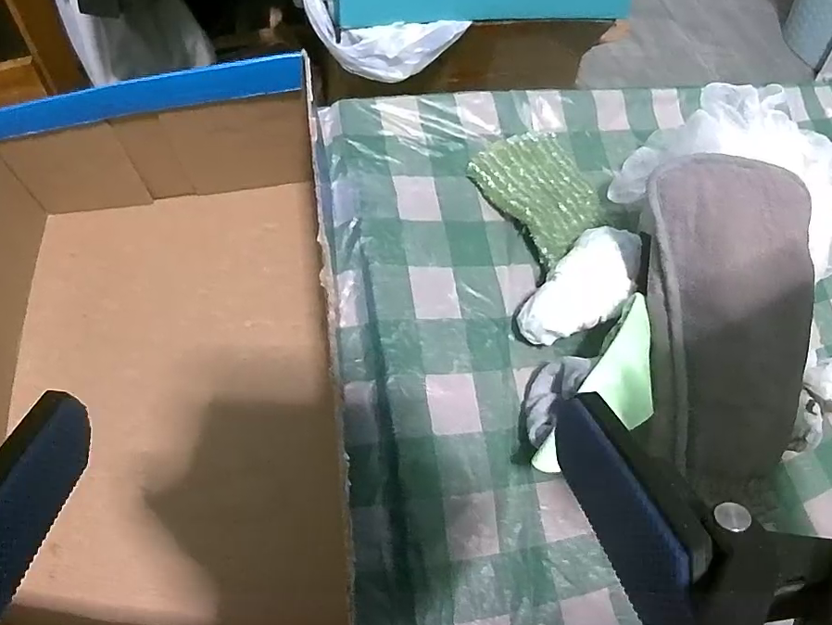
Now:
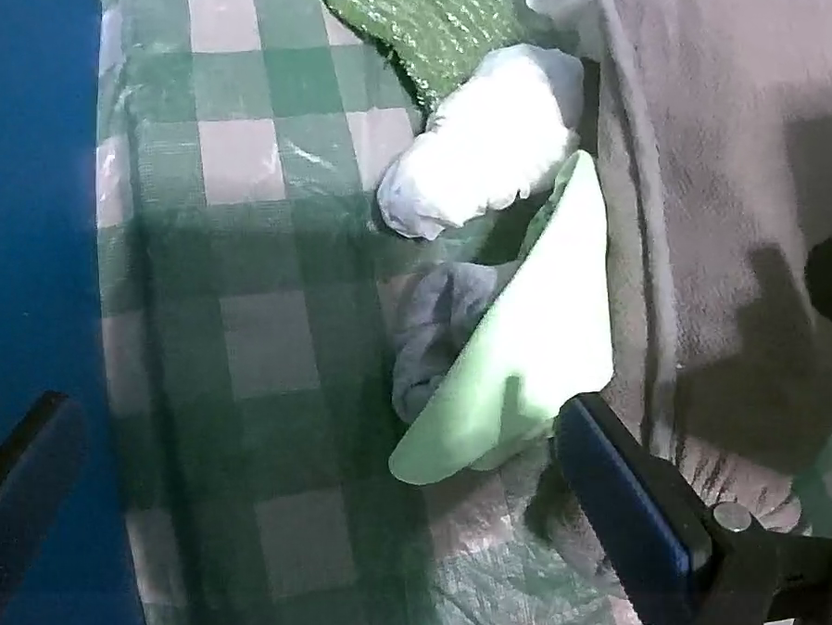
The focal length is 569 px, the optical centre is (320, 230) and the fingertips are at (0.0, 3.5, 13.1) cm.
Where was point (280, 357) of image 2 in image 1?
[458, 412]
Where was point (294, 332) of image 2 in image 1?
[466, 397]
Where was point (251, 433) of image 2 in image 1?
[441, 458]
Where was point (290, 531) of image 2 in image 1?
[462, 520]
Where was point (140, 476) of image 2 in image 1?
[365, 484]
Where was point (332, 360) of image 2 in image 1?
[488, 415]
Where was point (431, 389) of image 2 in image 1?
[550, 429]
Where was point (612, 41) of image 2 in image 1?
[657, 230]
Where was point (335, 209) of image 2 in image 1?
[490, 326]
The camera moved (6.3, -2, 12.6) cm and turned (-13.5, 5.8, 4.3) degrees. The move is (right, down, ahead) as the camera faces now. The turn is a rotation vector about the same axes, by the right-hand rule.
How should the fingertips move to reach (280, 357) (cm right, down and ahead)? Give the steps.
Match in image 1: (458, 412)
Lens distortion: too large to triangulate
Depth by eye: about 18.7 cm
Right of the camera = (x - centre x) * depth / focal length = (280 - 320) * 18.7 / 569 = -1.3 cm
Down from the camera = (y - centre y) * depth / focal length = (357 - 230) * 18.7 / 569 = 4.2 cm
From the fingertips = (right, down, depth) - fingertips = (-1.3, 4.2, 18.7) - (0.0, 3.5, 13.1) = (-1.3, 0.7, 5.6) cm
Between the fingers? no
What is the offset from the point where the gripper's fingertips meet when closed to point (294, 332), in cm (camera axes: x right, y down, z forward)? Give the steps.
Match in image 1: (466, 397)
Lens distortion: too large to triangulate
Depth by eye: about 19.1 cm
Right of the camera = (x - centre x) * depth / focal length = (294 - 320) * 19.1 / 569 = -0.9 cm
Down from the camera = (y - centre y) * depth / focal length = (332 - 230) * 19.1 / 569 = 3.4 cm
From the fingertips = (right, down, depth) - fingertips = (-0.9, 3.4, 19.1) - (0.0, 3.5, 13.1) = (-0.9, -0.1, 6.0) cm
Between the fingers? no
